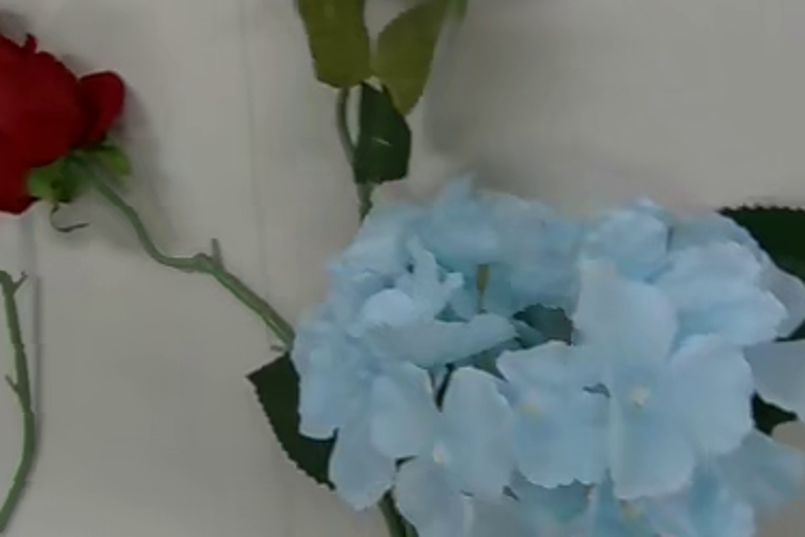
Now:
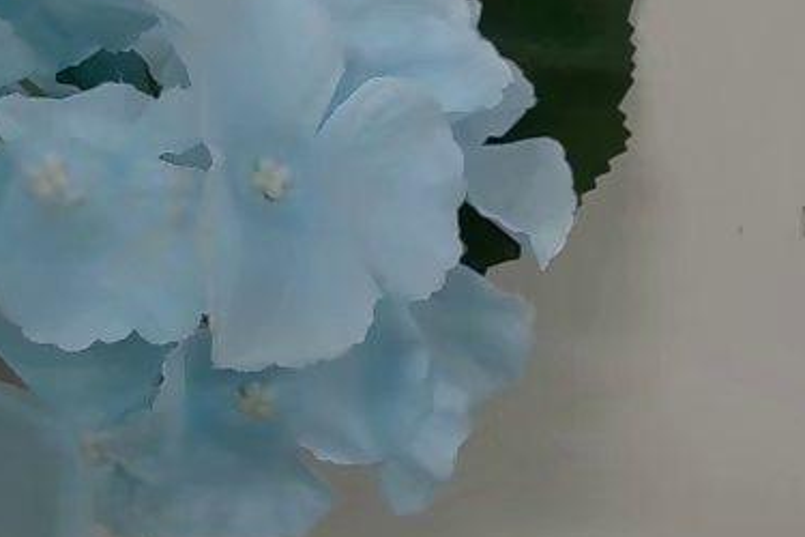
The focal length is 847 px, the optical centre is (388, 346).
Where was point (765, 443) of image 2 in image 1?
out of view
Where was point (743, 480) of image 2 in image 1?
out of view
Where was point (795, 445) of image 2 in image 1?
out of view
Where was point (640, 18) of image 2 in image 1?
out of view
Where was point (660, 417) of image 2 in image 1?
out of view
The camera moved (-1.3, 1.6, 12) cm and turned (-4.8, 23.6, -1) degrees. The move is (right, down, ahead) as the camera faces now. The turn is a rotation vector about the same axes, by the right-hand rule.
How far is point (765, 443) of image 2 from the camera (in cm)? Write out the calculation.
In image 1: out of view, so can't triangulate
Estimated depth ≈ 19.9 cm
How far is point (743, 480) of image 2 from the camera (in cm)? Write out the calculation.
In image 1: out of view, so can't triangulate
Estimated depth ≈ 20.2 cm
